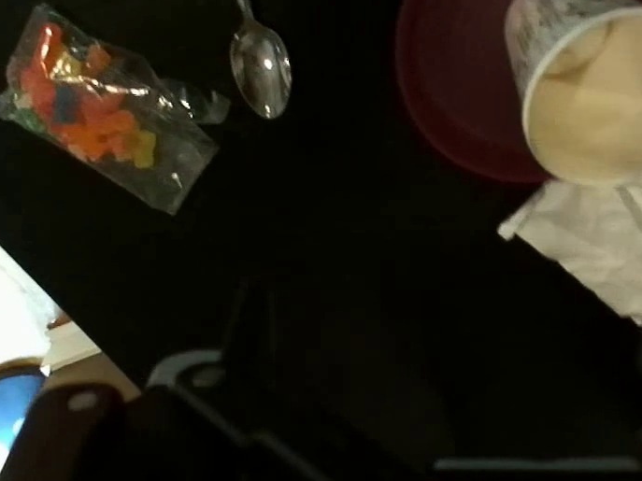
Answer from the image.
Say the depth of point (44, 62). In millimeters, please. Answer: 416 mm.
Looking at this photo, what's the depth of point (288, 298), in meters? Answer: 0.535 m.
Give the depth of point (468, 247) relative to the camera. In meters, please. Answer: 0.504 m.
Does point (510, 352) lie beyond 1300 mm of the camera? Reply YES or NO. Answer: NO.
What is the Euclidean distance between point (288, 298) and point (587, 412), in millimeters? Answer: 291 mm.
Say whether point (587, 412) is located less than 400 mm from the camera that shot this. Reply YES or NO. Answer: NO.
